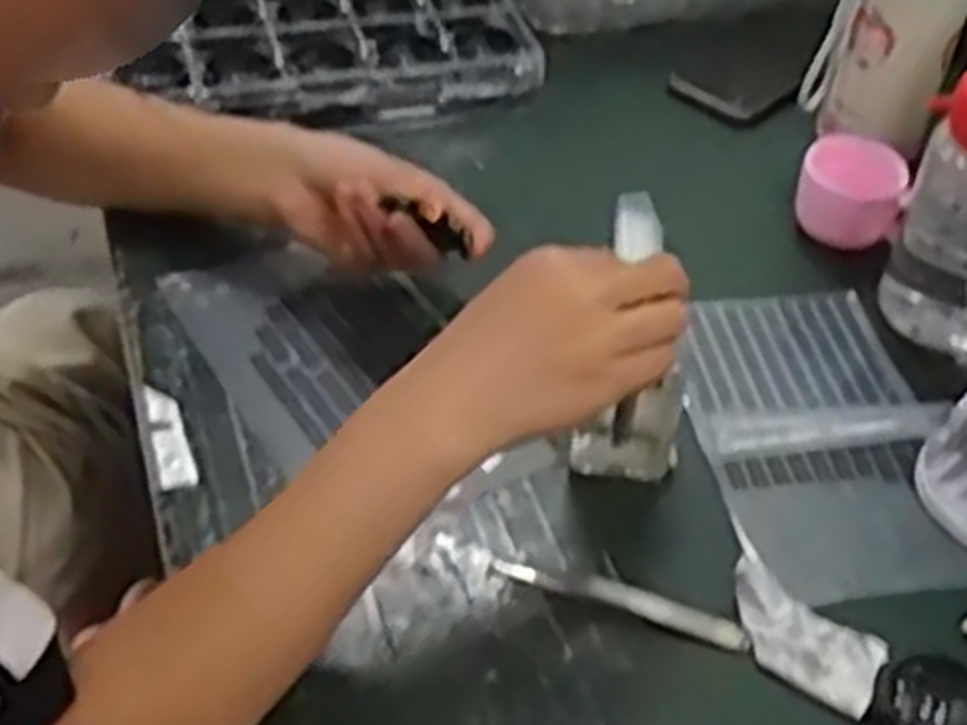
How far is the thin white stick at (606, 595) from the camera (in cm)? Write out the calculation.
Opposite edges: (495, 558), (748, 640)
Real size ~ 12.7 cm
Size in the image = sqrt((748 - 495)**2 + (640 - 558)**2) = 266 px
Focal length ~ 1250 px
Depth = focal length * real size / size in the image = 1250 * 12.7 / 266 = 59.7 cm
